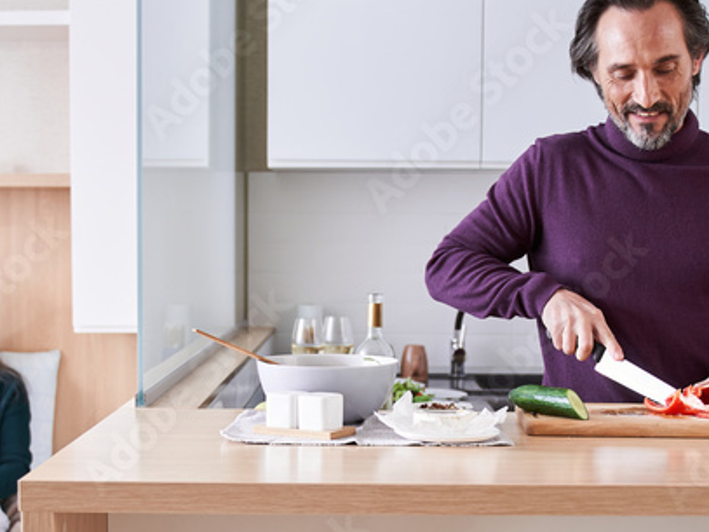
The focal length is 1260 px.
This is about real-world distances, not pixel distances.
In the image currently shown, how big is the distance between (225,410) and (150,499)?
0.51 metres

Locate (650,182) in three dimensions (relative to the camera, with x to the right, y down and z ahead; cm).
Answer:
(49, -14, 213)

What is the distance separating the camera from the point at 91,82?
3.32 meters

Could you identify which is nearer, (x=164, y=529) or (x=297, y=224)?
(x=164, y=529)

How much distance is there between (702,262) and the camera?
209 cm

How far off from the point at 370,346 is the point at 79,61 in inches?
42.9

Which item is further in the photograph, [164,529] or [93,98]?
[93,98]

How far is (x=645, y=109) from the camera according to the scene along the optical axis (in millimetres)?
2077

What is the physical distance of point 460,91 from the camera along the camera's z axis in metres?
3.39

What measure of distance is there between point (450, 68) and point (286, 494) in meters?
2.24

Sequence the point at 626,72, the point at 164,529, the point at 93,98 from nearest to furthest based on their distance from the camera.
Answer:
1. the point at 164,529
2. the point at 626,72
3. the point at 93,98

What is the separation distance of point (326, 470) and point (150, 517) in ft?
1.10

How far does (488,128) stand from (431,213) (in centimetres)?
39

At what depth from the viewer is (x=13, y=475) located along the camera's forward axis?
3261mm

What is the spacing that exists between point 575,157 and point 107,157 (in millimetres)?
1557

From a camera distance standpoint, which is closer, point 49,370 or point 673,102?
point 673,102

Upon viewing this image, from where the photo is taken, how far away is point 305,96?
3.39 metres

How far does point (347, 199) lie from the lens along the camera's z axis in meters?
3.70

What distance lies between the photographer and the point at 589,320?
1782mm

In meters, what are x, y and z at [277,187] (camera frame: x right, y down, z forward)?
(-0.22, -0.22, 3.71)

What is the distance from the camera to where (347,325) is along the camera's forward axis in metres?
3.49

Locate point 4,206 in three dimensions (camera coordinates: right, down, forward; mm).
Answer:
(-1006, -167, 3650)

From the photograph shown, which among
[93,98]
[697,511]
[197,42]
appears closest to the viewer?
[697,511]
